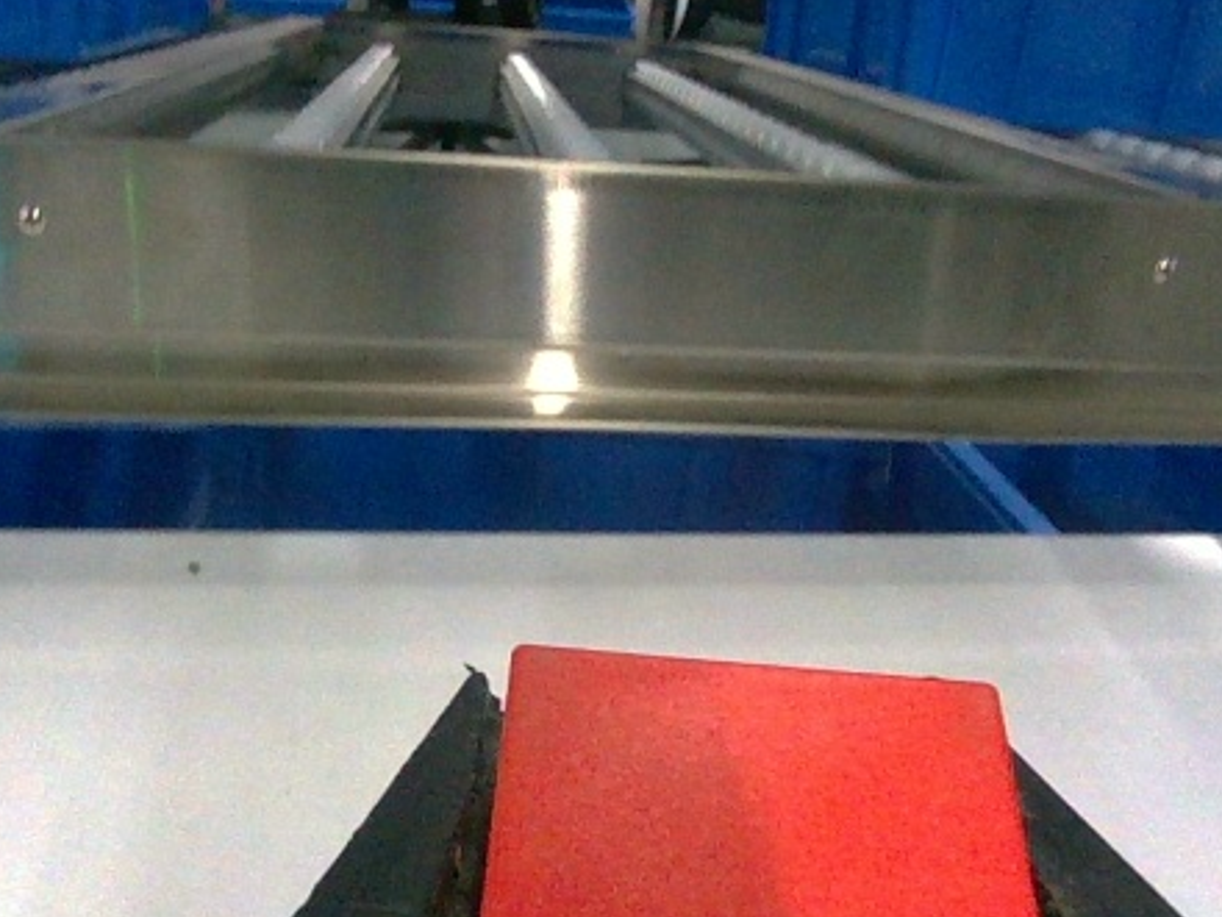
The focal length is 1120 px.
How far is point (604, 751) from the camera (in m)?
0.077
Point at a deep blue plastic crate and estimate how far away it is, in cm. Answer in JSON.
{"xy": [1037, 9], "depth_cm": 88.6}
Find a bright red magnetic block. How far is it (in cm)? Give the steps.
Position in the image: (759, 890)
Edges: (487, 876), (1028, 876)
Size in the image = 1028 - 487 = 541 px
Actual size ≈ 3.4 cm
Distance from the camera = focal length * actual size / size in the image = 1120 * 3.4 / 541 = 7.0 cm
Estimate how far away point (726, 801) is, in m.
0.075
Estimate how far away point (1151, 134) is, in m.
0.932
